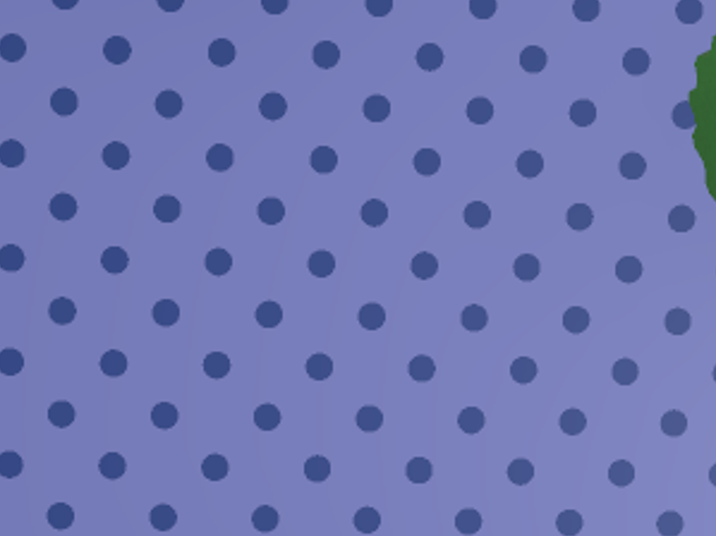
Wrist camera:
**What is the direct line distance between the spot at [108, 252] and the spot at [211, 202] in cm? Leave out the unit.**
1.5

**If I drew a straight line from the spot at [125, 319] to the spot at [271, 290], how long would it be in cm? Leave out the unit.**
1.9

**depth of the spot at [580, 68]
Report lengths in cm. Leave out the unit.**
15.1

